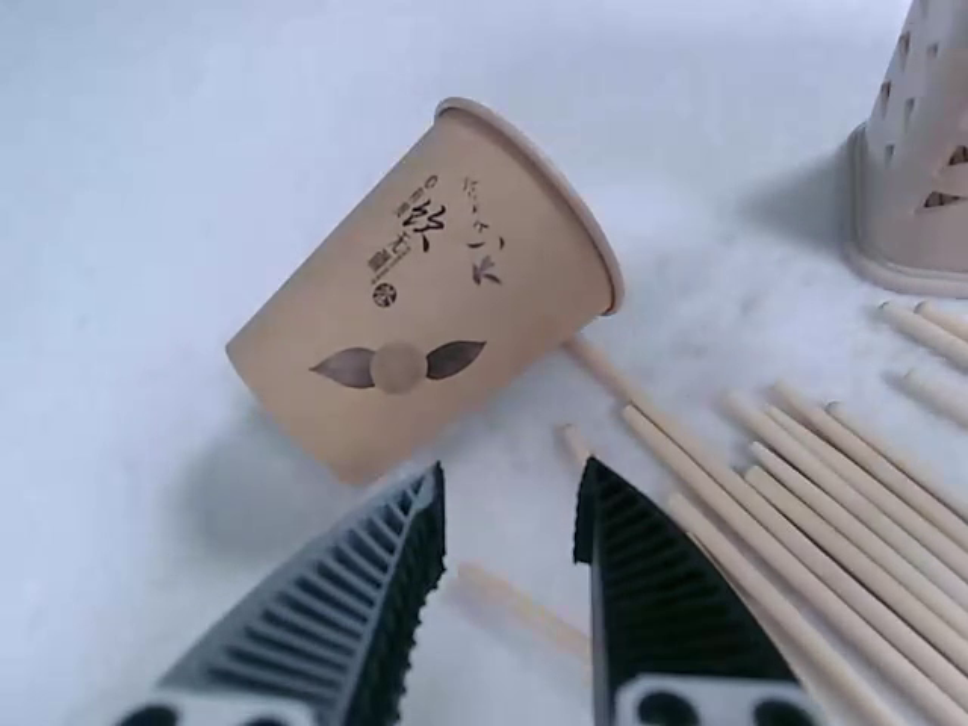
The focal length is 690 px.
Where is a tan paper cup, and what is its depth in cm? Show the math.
Location: (424, 289)
Edge pixels: (295, 440), (559, 176)
Apparent size = sqrt((559 - 295)^2 + (440 - 176)^2) = 373 px
Real size: about 7.7 cm
Distance = focal length * real size / apparent size = 690 * 7.7 / 373 = 14.2 cm
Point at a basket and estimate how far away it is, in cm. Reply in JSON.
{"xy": [915, 167], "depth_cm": 15.3}
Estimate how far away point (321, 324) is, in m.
0.142
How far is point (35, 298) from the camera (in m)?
0.224
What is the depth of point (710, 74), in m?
0.225
